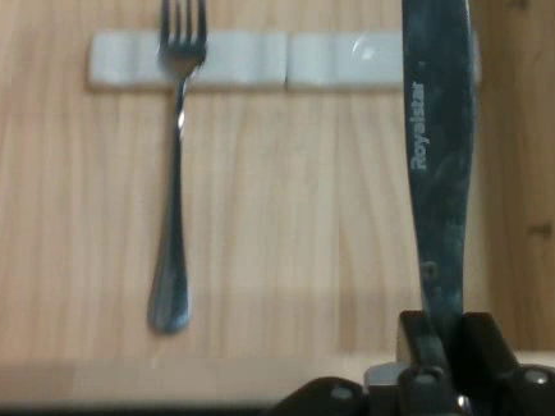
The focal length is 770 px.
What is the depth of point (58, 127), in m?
0.446
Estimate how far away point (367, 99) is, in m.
0.456
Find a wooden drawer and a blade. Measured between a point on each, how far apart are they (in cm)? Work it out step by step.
Wooden drawer: pixel (39, 183), depth ≈ 43.5 cm
Blade: pixel (439, 87), depth ≈ 17.8 cm
Gap across the image ≈ 18.5 cm
Depth gap = 43.5 − 17.8 = 25.7 cm
Straight-line distance = √(gap across the image² + depth gap²) = √(18.5² + 25.7²) = 31.7 cm
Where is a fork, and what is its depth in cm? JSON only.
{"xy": [183, 49], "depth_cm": 44.9}
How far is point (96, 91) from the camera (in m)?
0.453
